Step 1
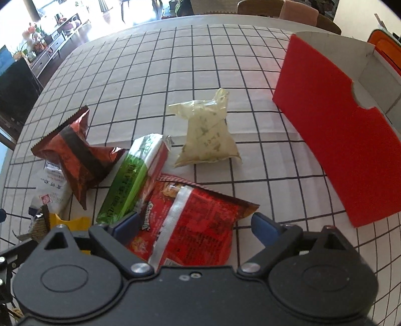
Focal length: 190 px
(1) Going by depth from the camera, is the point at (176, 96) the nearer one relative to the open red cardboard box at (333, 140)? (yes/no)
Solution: No
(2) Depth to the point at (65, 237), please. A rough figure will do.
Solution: 6 cm
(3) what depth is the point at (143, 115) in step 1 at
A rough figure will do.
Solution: 23 cm
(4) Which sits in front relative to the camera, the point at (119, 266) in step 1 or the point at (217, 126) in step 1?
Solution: The point at (119, 266) in step 1
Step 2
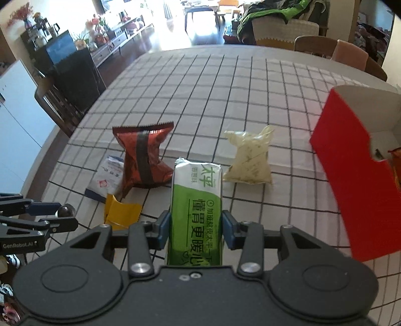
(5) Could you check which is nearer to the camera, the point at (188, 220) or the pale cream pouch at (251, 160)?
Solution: The point at (188, 220)
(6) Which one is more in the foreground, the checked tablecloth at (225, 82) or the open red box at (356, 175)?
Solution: The open red box
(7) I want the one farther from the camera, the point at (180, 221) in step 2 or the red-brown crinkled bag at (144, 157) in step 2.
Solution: The red-brown crinkled bag at (144, 157) in step 2
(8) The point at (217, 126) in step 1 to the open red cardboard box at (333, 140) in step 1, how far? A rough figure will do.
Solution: 12 cm
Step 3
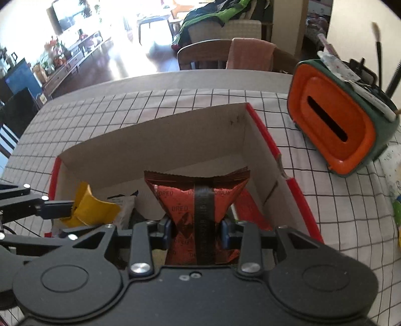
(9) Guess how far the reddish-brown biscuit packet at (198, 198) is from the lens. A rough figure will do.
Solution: 12 cm
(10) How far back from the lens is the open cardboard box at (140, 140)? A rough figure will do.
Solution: 24 cm
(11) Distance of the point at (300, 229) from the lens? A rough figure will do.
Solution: 15 cm
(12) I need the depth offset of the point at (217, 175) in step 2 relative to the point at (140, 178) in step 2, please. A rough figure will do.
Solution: -10 cm
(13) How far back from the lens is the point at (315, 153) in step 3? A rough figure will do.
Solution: 29 cm
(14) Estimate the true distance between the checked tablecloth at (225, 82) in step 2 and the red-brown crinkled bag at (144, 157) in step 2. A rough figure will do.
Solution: 25 cm
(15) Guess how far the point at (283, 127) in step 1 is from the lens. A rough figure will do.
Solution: 21 cm
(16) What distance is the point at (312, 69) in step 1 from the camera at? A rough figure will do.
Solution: 14 cm
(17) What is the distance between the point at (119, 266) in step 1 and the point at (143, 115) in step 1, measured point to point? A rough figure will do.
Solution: 21 cm
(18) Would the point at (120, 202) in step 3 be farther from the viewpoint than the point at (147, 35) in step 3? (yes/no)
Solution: No
